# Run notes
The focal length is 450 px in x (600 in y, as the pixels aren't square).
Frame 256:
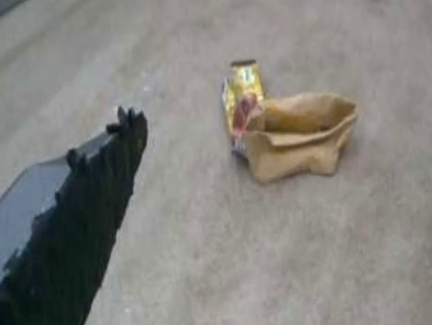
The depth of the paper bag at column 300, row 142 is 68 centimeters.
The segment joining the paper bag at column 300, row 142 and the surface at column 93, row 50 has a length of 56 centimeters.
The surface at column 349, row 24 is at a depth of 96 centimeters.
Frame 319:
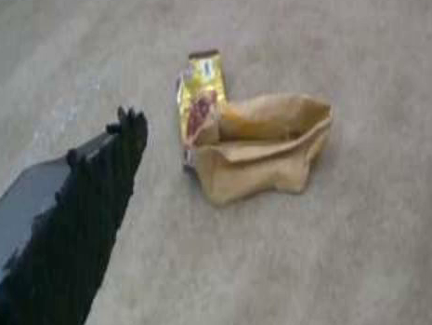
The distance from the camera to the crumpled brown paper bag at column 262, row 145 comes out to 58 centimeters.
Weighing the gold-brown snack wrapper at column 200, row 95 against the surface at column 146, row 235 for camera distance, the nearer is the surface at column 146, row 235.
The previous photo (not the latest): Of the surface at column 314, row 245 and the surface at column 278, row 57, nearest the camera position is the surface at column 314, row 245.
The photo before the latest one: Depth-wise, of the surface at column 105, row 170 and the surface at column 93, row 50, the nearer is the surface at column 105, row 170.
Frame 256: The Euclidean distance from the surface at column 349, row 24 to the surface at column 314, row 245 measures 50 centimeters.
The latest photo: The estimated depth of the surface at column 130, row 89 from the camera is 78 centimeters.
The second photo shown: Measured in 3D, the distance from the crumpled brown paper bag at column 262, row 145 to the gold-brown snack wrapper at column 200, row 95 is 16 centimeters.
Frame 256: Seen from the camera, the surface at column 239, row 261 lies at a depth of 62 centimeters.
